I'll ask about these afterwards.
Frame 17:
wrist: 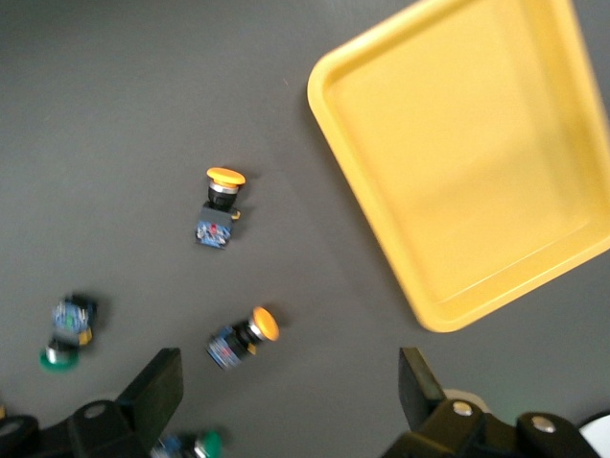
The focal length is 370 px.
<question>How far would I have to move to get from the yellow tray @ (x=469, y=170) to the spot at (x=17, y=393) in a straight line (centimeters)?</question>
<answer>About 58.4 cm</answer>
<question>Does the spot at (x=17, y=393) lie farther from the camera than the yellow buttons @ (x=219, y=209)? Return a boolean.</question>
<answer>True</answer>
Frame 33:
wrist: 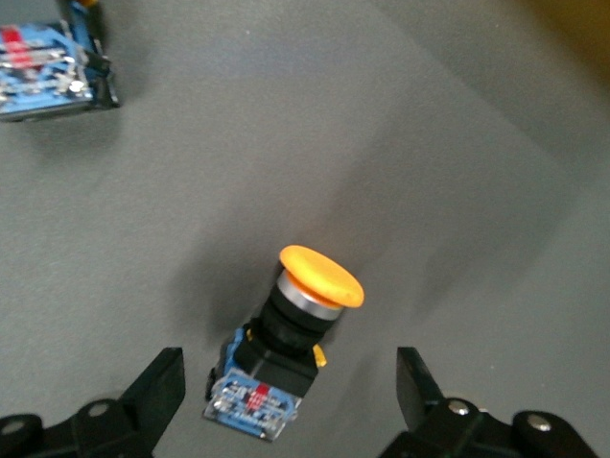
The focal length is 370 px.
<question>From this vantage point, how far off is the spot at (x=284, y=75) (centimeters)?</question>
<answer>About 15.1 cm</answer>
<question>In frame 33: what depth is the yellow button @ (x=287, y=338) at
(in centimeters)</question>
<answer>About 14.6 cm</answer>
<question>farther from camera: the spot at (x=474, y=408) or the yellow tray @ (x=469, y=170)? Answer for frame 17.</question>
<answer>The yellow tray @ (x=469, y=170)</answer>
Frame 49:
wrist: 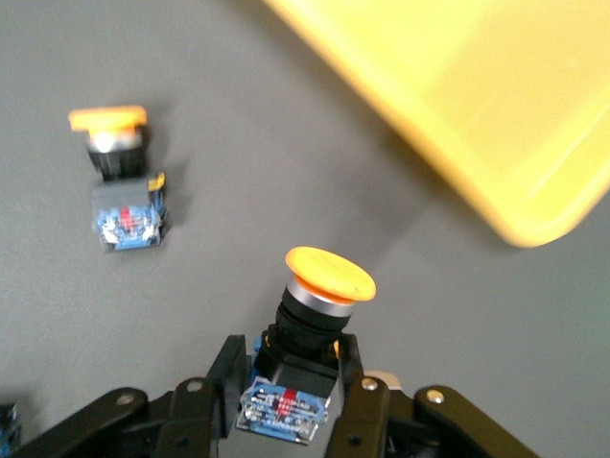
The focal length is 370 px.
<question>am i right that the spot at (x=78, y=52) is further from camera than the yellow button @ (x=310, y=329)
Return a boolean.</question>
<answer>True</answer>
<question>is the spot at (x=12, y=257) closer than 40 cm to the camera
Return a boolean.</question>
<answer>True</answer>
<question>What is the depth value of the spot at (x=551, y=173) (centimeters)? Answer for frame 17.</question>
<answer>About 41.8 cm</answer>
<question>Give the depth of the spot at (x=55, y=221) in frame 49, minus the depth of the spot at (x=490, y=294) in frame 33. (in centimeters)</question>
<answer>4.3 cm</answer>
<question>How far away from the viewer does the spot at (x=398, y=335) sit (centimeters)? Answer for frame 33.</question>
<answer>About 18.6 cm</answer>
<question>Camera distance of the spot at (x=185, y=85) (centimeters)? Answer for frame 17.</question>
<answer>About 36.8 cm</answer>
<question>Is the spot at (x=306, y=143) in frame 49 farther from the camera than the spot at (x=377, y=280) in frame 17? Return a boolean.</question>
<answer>False</answer>
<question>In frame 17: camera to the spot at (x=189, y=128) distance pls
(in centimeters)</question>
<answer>About 37.8 cm</answer>
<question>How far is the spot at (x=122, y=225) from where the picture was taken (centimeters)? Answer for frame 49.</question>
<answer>About 21.5 cm</answer>
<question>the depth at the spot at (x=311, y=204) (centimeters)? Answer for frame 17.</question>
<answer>About 40.8 cm</answer>
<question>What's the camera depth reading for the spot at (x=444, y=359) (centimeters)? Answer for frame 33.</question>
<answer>About 19.3 cm</answer>
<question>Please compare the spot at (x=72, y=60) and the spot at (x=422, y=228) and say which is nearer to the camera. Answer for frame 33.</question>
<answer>The spot at (x=72, y=60)</answer>
